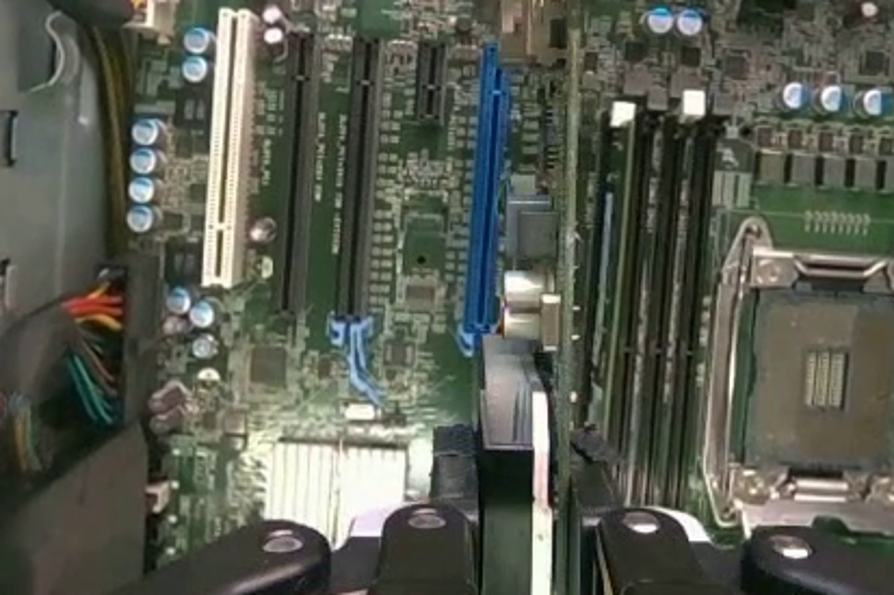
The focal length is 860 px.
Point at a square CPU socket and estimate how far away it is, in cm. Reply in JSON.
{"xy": [830, 351], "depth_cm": 27.9}
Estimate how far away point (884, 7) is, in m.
0.278
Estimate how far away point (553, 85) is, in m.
0.274
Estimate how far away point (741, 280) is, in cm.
27.6
